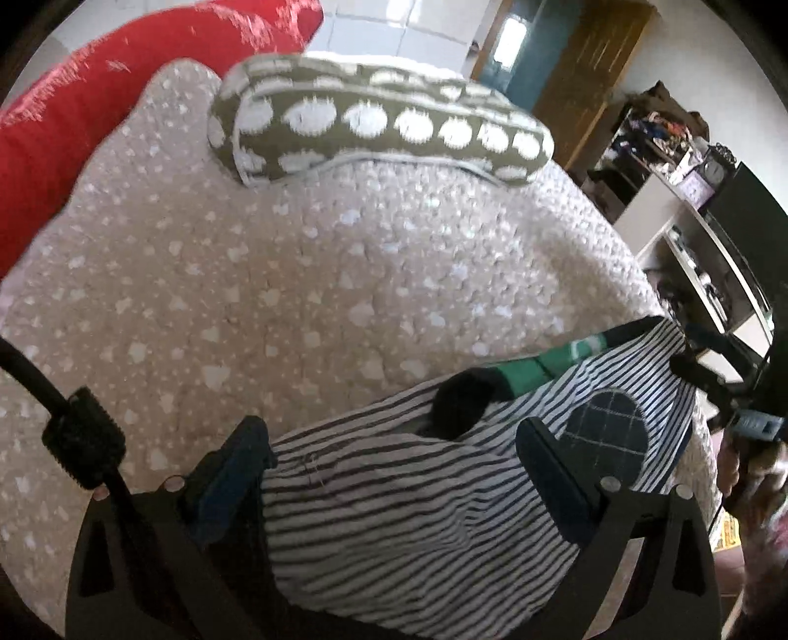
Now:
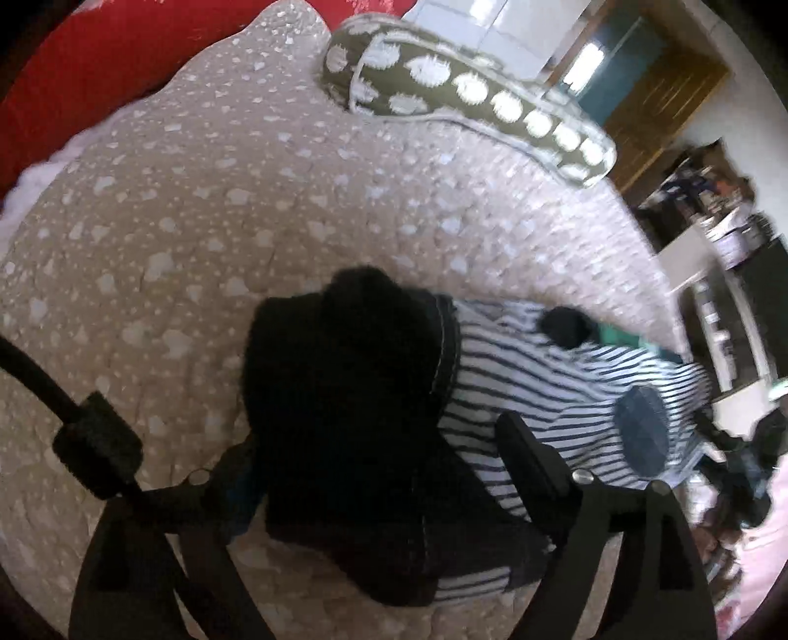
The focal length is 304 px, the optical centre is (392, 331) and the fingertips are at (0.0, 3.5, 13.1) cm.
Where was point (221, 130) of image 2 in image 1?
[119, 254]
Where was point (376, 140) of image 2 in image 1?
[271, 218]
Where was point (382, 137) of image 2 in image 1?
[278, 212]
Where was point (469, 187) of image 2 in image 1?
[382, 246]
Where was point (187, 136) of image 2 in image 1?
[89, 271]
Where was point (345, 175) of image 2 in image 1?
[237, 287]
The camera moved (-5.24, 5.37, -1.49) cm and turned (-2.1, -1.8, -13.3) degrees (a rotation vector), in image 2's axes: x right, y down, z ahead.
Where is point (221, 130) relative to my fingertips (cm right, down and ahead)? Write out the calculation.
Match in image 1: (119, 254)
Lens distortion: too large to triangulate
Depth ≈ 18.4 cm
Right of the camera ≈ -14.4 cm
Down from the camera ≈ -17.0 cm
Offset = (right, down, depth) - fingertips = (-14.4, -17.0, 18.4) - (0.0, 3.5, 13.1) = (-14.4, -20.5, 5.3) cm
Is that point where the fingertips would close? no
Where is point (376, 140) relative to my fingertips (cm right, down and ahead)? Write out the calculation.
Match in image 1: (271, 218)
Lens distortion: too large to triangulate
Depth ≈ 23.4 cm
Right of the camera ≈ -1.4 cm
Down from the camera ≈ -17.2 cm
Offset = (right, down, depth) - fingertips = (-1.4, -17.2, 23.4) - (0.0, 3.5, 13.1) = (-1.4, -20.7, 10.3) cm
Is that point where the fingertips would close? no
